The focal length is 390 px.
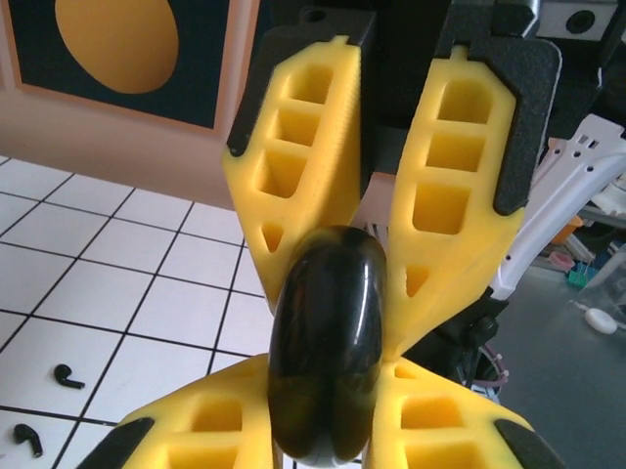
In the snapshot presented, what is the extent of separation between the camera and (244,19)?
57.0 centimetres

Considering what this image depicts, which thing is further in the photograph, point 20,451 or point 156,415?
point 20,451

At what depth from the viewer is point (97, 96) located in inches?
24.82

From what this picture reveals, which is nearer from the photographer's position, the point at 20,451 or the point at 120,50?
the point at 20,451

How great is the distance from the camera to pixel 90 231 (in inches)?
21.29

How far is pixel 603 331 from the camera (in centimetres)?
66.6

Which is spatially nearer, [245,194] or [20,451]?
[245,194]

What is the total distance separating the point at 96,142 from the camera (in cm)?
67.2

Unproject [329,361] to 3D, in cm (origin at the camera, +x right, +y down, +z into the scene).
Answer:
(0.3, 2.0, 6.1)

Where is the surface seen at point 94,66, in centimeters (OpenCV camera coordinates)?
(-34.3, -26.9, 60.6)

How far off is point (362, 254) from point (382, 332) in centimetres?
1.5

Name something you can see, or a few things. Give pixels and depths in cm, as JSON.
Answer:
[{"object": "charging case", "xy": [328, 323], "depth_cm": 6.3}, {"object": "black earbuds", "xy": [67, 375], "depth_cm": 36.9}]

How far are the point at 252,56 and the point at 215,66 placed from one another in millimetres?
62

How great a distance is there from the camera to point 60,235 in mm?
518

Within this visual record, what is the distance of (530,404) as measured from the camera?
497mm

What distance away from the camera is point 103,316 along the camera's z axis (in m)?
0.44

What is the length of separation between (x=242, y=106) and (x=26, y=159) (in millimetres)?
780

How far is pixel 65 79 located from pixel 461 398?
0.75 meters
